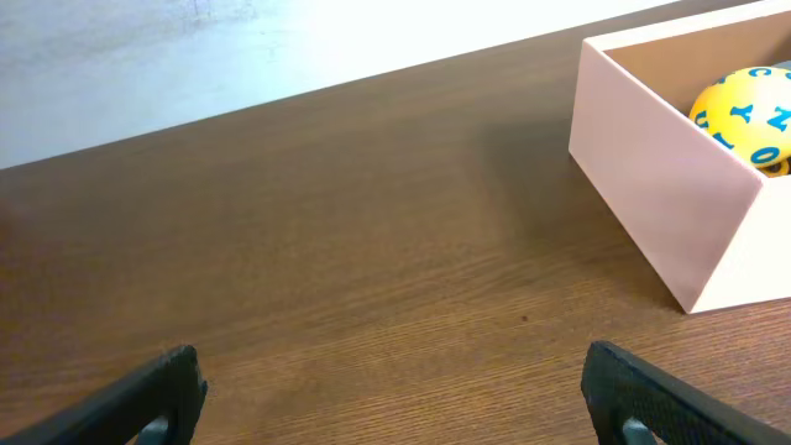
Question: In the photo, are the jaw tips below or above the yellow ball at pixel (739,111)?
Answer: Below

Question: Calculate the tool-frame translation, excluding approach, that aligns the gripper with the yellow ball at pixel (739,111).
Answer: Right 21.6 cm, up 2.5 cm

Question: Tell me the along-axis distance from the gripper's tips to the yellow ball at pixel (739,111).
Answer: 18.5 cm

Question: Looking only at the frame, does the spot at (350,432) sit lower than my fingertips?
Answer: Yes

